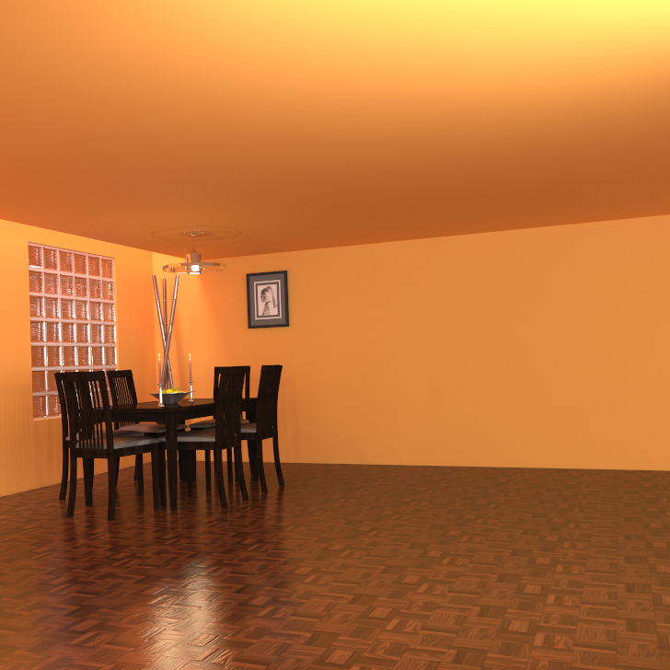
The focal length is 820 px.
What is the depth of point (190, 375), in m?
5.456
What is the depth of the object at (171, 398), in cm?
522.2
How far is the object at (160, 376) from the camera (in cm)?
495.3
